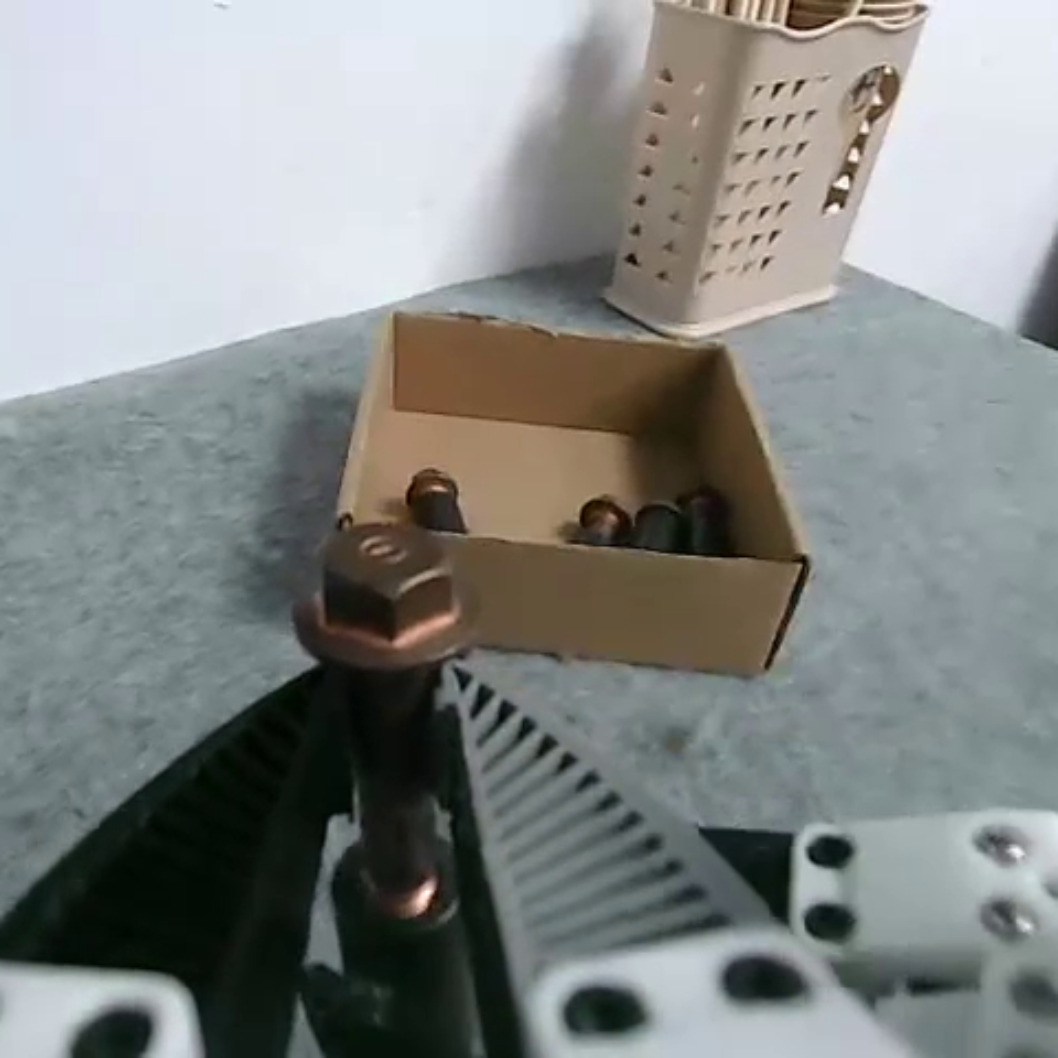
(1) Would you say the box at (560, 602) is wider than 3 in?
Solution: yes
(2) Where along the depth axis is the beige perforated holder at (748, 155), counting from the camera?
Solution: 18.6 in
(3) Guess how far the box at (560, 602) is from the lens.
Solution: 12.9 in
(4) Please report the distance between the lens and the copper bolt at (384, 640).
Solution: 4.5 in
